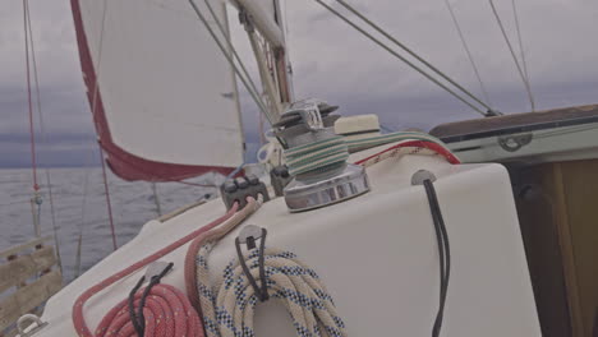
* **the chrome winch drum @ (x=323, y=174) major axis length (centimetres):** 16.0
